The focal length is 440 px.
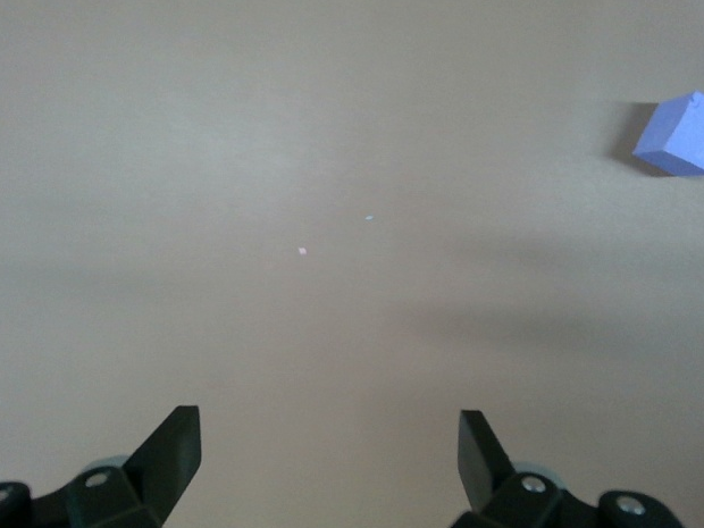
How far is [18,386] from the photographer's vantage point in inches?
23.25

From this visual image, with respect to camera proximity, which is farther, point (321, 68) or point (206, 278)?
point (206, 278)

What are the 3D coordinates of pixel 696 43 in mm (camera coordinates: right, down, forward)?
(376, -240, 474)

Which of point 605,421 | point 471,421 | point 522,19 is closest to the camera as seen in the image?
point 471,421

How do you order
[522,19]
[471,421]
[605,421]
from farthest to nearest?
[605,421], [522,19], [471,421]

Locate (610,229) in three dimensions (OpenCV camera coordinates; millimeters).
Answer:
(303, -40, 508)

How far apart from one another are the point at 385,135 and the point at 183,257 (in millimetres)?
288

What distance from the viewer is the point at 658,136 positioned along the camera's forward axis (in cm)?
45.5

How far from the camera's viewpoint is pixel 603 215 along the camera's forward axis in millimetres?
507

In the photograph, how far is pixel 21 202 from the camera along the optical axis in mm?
552

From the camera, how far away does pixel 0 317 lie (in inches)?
22.74

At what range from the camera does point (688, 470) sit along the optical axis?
545 millimetres

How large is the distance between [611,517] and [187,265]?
0.53 metres

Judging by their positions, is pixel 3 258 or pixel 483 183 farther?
pixel 3 258

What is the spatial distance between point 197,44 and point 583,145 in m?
0.46

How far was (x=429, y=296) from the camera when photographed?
535 millimetres

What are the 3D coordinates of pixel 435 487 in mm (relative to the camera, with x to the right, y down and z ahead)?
(110, 294, 571)

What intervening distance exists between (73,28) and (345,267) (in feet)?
1.39

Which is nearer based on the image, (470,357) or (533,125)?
(533,125)

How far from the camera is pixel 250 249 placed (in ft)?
1.77

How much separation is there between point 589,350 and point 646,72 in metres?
0.33

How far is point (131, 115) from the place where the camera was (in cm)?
52.7

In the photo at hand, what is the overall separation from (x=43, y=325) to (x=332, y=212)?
1.337ft
